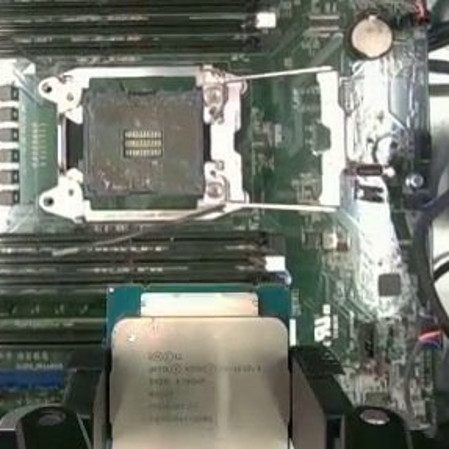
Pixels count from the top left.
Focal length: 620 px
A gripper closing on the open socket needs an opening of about 8.6 cm.
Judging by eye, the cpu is 14.4 cm from the camera.
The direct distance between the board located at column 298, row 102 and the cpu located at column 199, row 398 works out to 19.2 cm.
